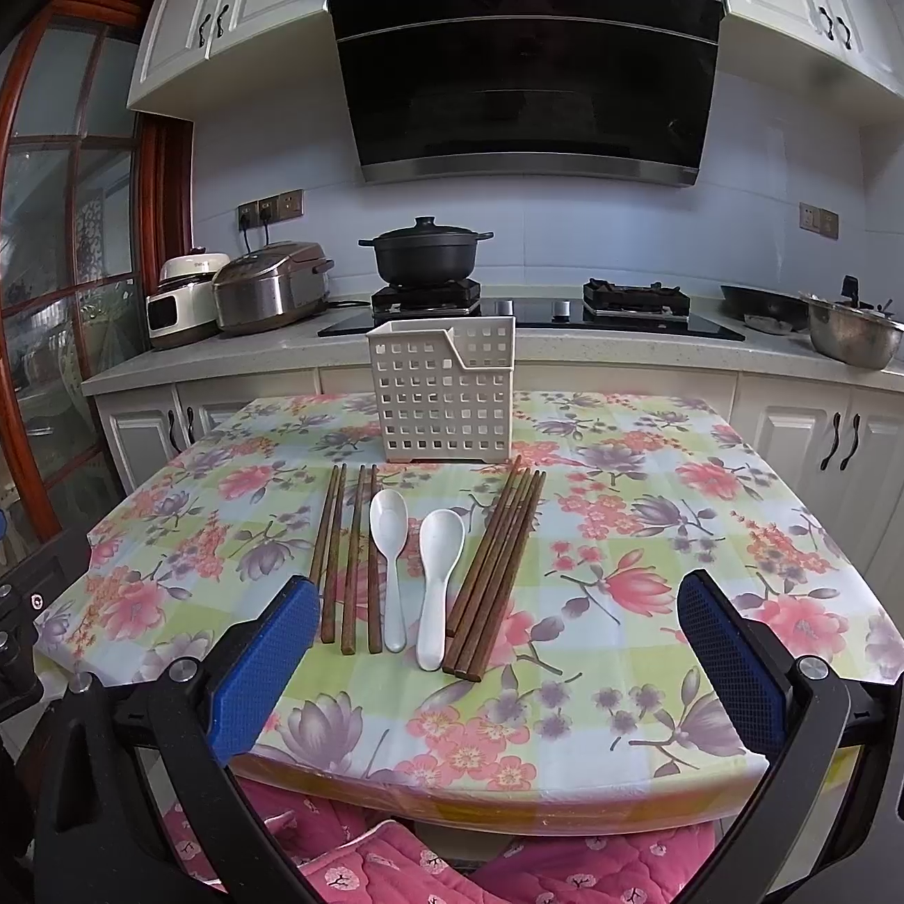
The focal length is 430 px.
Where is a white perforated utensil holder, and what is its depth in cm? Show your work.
Location: (442, 389)
Edges: (375, 390), (513, 390)
Apparent size = 513 − 375 = 138 px
Actual size ≈ 14.4 cm
Depth = focal length × actual size ÷ apparent size = 430 × 14.4 ÷ 138 = 44.9 cm
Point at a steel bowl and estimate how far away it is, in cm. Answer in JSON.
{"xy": [852, 338], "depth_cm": 57.0}
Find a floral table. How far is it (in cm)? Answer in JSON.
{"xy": [672, 528], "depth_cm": 35.4}
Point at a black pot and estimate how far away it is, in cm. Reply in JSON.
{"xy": [425, 253], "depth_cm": 79.0}
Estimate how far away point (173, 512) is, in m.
0.378
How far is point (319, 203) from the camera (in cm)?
105.1
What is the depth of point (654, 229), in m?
1.043
